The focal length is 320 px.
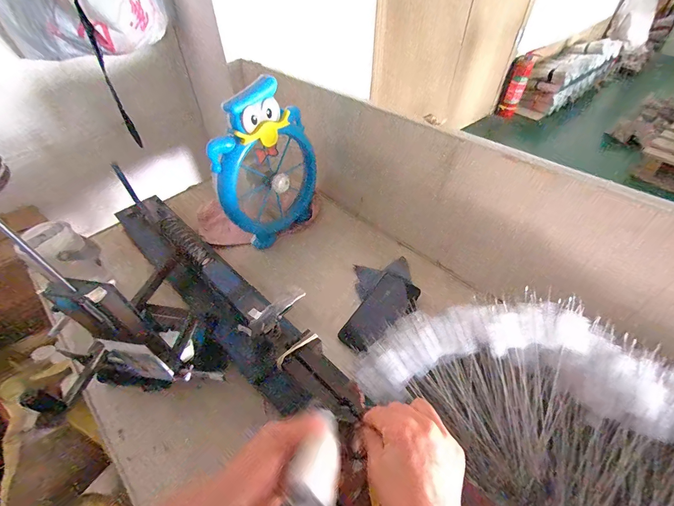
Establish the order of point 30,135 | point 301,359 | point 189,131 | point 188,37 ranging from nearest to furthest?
point 301,359
point 30,135
point 188,37
point 189,131

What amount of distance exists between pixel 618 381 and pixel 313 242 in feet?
1.872

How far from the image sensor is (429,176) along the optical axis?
1.908 ft

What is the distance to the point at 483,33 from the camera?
2111 millimetres

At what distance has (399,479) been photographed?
244 millimetres

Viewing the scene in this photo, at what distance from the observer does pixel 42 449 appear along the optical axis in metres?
0.486

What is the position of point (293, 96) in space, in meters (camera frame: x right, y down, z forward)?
(-0.105, -0.380, 0.767)

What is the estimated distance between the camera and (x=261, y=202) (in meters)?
0.674

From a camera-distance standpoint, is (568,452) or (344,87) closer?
(568,452)

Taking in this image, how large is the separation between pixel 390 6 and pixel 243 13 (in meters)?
0.876

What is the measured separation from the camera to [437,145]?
0.525 meters

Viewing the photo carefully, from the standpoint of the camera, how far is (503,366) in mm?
398

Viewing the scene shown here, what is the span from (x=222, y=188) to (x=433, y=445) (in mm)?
538

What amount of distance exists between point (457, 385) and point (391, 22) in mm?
1624

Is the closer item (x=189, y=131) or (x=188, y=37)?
(x=188, y=37)

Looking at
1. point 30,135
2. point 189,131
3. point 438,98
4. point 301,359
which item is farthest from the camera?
point 438,98

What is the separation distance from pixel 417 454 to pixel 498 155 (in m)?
0.405

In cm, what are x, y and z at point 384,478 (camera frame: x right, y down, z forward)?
(3.8, 18.1, 25.4)

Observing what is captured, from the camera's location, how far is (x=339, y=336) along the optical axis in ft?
1.817

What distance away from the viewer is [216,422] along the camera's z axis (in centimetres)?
46.9

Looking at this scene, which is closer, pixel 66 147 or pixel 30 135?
pixel 30 135

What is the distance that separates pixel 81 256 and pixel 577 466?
0.802 m

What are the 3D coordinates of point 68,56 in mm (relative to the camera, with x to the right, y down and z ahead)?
(-630, -461, 743)
